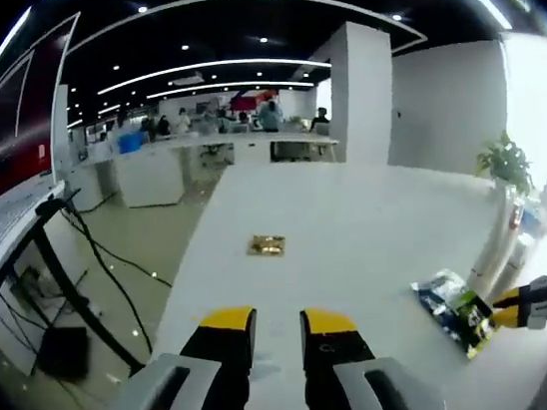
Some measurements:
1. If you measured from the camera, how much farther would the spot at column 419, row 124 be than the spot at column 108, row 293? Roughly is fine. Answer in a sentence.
The spot at column 419, row 124 sits 1.3 metres further back.
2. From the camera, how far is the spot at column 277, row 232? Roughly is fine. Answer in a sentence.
The spot at column 277, row 232 sits about 0.4 metres away.
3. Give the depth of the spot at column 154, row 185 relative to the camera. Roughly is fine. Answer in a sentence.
That's 2.3 metres.
